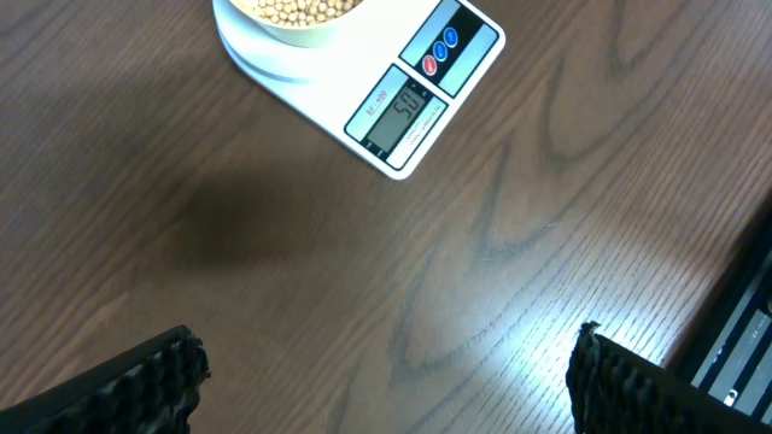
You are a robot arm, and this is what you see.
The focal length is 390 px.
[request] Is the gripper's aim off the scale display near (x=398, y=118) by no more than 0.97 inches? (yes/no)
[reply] Yes.
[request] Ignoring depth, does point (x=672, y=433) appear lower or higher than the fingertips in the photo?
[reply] Lower.
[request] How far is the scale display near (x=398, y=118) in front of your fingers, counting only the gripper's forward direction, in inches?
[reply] 9.4
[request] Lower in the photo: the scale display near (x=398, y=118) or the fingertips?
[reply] The fingertips.
